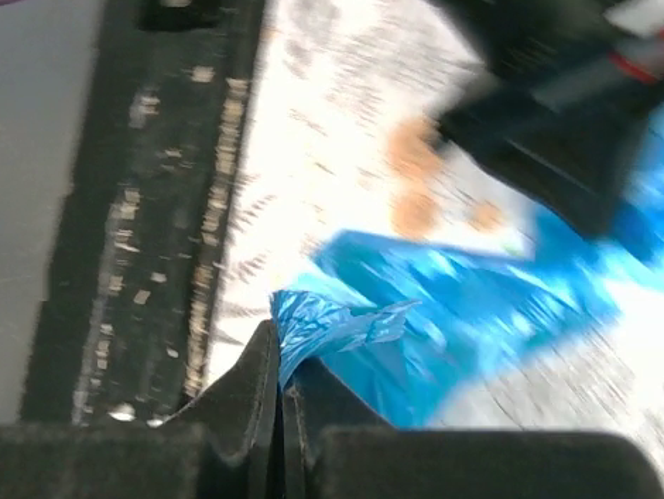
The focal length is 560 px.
Based on this photo, what's the distance between the surface at (376, 26) and the surface at (17, 368)? Tell me briefly.
Answer:
approx 34.2 cm
Camera-wise, the surface at (616, 185) or the surface at (26, 28), which is closer? Answer in a sentence.
Answer:
The surface at (616, 185) is closer.
In the actual world, the surface at (616, 185) is how far from the surface at (48, 72)? Tell me briefly.
Answer:
42.2 cm
Tell me how far into the scene the surface at (376, 26) sits, measured from the camera. Tell me briefly.
Answer:
Close to 36.2 cm.
What's the range from the camera to the surface at (547, 17)? Tell me briefly.
Answer:
16.9 cm or so.
Find the depth of the surface at (88, 209). Tell me briefly.
Answer:
Close to 39.4 cm.
Where along the depth axis is the surface at (17, 368), counting from the camera? Answer in a sentence.
Answer:
It's 37.9 cm away.
